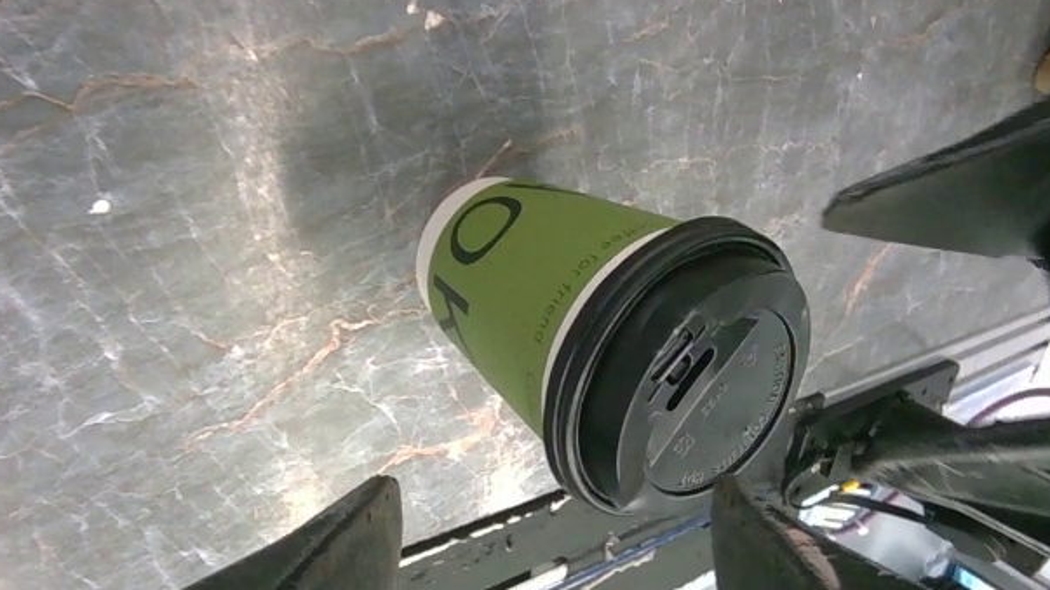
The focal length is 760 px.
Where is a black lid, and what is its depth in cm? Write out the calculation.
Position in the image: (676, 376)
Edges: (594, 504), (763, 236)
Span in the image = √((763 − 594)² + (504 − 236)²) = 317 px
Physical span ≈ 8.5 cm
Distance = focal length × physical span ÷ span in the image = 760 × 8.5 ÷ 317 = 20.4 cm
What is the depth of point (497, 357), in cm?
21.7
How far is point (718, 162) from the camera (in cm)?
33.7
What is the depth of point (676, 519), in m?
0.457
